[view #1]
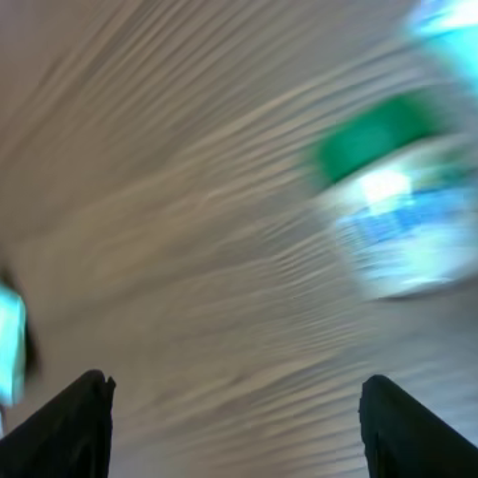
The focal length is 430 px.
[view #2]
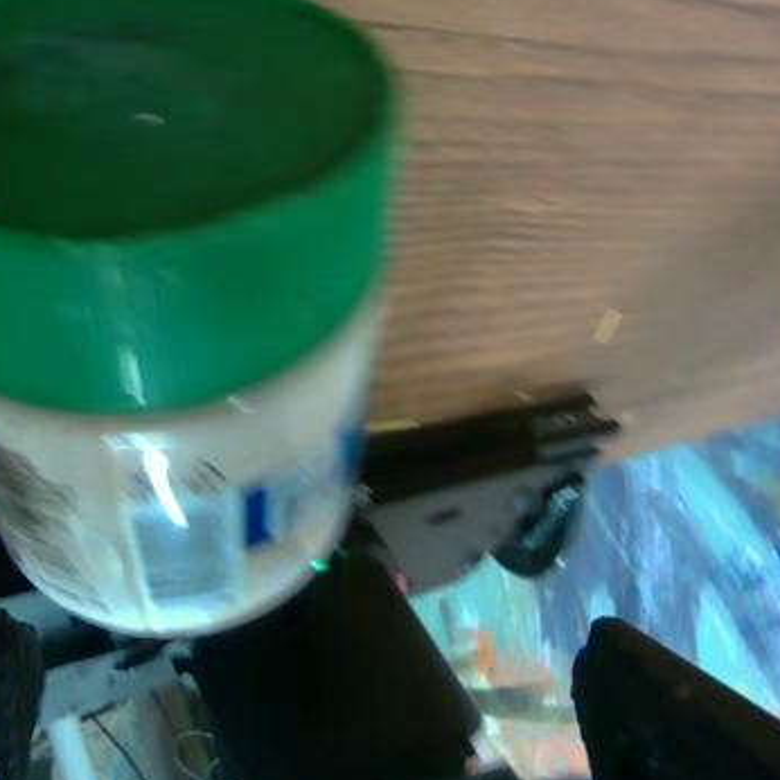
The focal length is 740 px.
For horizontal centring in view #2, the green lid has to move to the right.
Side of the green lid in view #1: right.
